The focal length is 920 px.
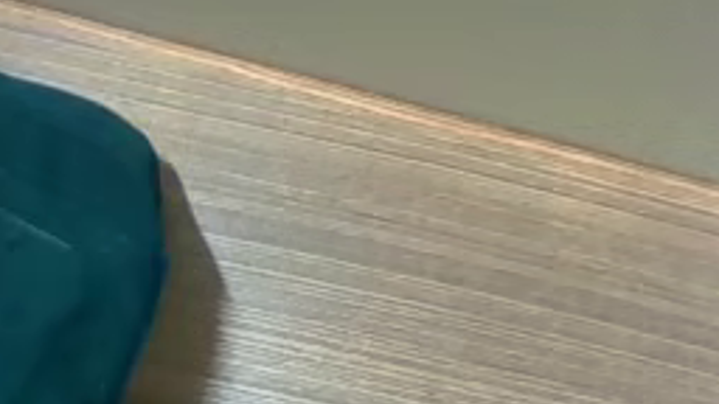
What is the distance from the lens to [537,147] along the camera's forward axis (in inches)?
19.51

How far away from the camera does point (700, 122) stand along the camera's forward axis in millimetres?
453

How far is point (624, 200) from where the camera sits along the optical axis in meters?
0.481

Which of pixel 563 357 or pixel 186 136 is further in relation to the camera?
pixel 186 136

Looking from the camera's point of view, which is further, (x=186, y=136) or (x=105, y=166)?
(x=186, y=136)

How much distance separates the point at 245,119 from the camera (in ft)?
1.614

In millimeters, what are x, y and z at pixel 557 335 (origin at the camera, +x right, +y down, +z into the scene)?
(96, 65, 439)

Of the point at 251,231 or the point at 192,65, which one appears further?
the point at 192,65

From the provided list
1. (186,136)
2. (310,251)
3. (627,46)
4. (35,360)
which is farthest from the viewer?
(186,136)

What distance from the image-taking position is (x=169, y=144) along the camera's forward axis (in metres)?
0.481

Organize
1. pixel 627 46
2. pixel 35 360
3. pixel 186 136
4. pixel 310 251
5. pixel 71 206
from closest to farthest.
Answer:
pixel 35 360, pixel 71 206, pixel 627 46, pixel 310 251, pixel 186 136

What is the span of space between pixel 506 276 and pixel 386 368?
79 mm

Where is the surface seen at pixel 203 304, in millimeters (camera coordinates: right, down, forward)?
(-74, 49, 435)

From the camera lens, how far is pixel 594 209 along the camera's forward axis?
47.8cm

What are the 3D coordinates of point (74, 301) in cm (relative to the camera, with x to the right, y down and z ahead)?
(-11.1, 3.9, 35.3)

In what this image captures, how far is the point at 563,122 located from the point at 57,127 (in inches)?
9.94

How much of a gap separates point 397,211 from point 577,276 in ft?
0.317

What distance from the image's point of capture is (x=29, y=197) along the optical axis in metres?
0.380

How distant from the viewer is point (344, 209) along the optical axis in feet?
1.535

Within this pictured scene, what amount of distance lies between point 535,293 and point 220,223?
0.527 ft

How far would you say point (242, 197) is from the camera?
1.532 feet

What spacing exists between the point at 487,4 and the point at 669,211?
0.501ft

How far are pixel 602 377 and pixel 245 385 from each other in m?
0.169
